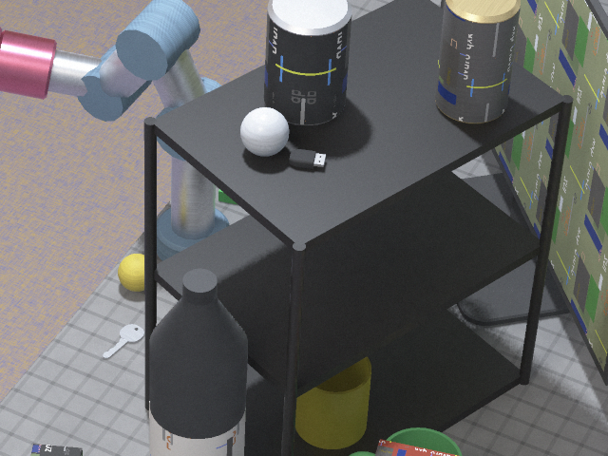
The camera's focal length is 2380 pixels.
[request] Could you estimate how far the plug at column 306, row 159 is from the camera?
[reply] Its depth is about 6.8 ft.
[request] What's the distance to the ball at column 132, row 272 from the camera position?
[reply] Close to 8.1 ft.
[request] Tell me whether the spot at column 141, row 347 is closer to the camera than the can at column 476, row 59.
[reply] No.
[request] Any idea how far the can at column 476, row 59 is from the plug at column 306, row 159?
[reply] It's about 0.6 ft.
[request] Between the spot at column 319, row 90 and the spot at column 544, row 195, which is further from where the shot was taken?
[reply] The spot at column 544, row 195 is further.
